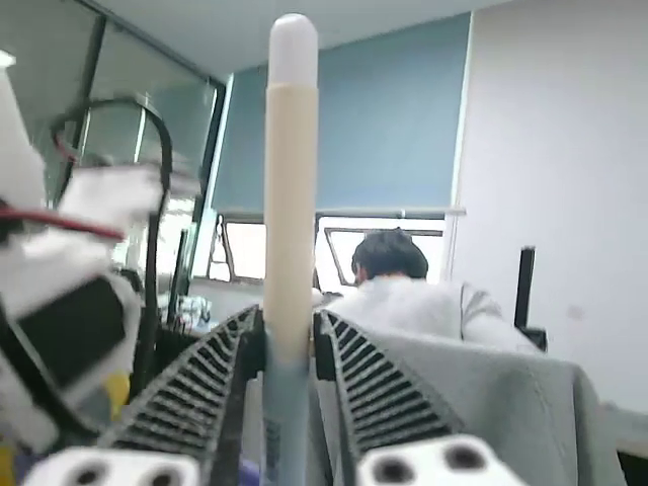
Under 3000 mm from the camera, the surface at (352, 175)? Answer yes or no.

yes

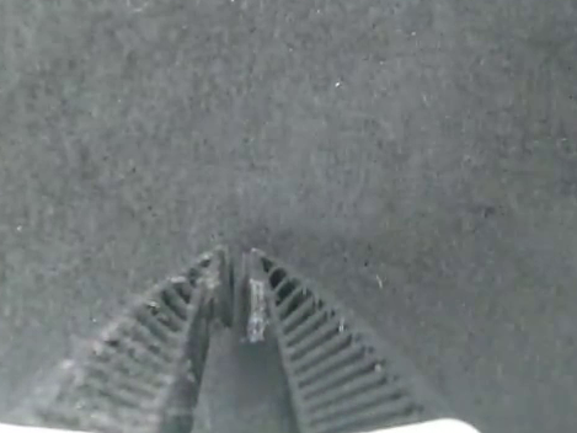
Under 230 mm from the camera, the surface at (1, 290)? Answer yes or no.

yes

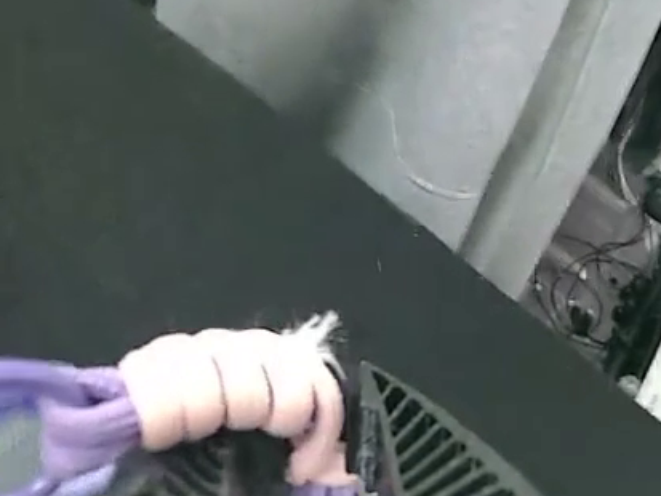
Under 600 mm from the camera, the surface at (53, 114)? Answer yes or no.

yes

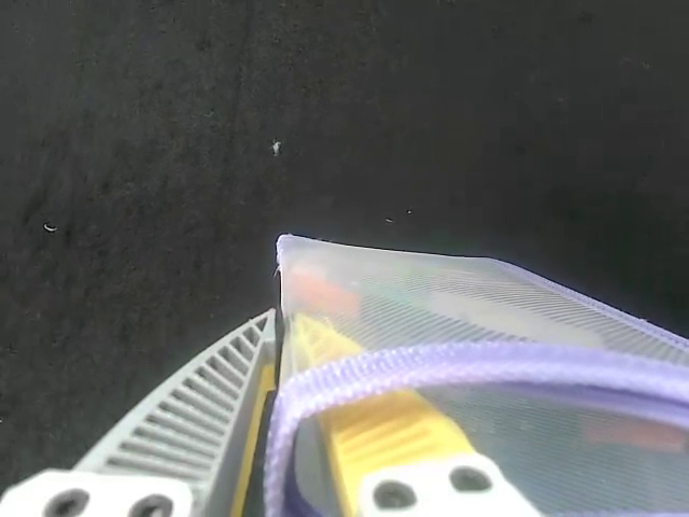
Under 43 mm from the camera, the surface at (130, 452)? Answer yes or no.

no

